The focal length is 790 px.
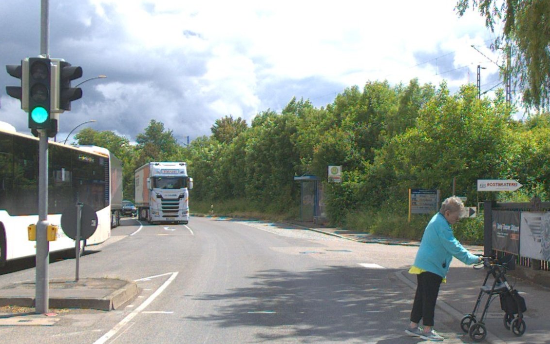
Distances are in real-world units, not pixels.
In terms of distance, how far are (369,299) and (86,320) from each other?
433 centimetres

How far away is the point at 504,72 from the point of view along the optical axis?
829 inches

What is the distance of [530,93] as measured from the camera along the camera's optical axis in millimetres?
20909

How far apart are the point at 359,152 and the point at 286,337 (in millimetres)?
38765

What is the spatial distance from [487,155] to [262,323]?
29876 millimetres

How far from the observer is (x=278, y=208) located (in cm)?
6469

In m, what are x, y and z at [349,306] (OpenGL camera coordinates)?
(1.06, -1.83, -11.16)

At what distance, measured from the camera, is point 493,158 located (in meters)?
35.5

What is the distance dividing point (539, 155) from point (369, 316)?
29355 millimetres

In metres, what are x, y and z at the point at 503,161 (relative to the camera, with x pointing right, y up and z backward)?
(10.53, 0.50, -35.63)

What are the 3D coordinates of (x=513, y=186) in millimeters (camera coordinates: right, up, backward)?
(10144, -603, -32864)

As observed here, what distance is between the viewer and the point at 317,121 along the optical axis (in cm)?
5732

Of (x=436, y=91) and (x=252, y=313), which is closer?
(x=252, y=313)

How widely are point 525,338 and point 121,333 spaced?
4.50 metres

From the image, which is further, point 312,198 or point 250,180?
point 250,180

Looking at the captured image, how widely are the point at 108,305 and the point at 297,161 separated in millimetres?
51143

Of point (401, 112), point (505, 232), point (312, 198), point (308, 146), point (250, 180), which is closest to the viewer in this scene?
point (505, 232)

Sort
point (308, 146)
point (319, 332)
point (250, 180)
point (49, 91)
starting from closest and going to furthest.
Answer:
1. point (319, 332)
2. point (49, 91)
3. point (308, 146)
4. point (250, 180)

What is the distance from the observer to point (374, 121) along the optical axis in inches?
1875

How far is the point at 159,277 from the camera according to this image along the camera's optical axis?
15.7 metres

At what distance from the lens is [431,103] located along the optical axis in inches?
1446

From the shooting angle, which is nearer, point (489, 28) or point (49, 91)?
point (49, 91)

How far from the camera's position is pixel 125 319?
10.0m
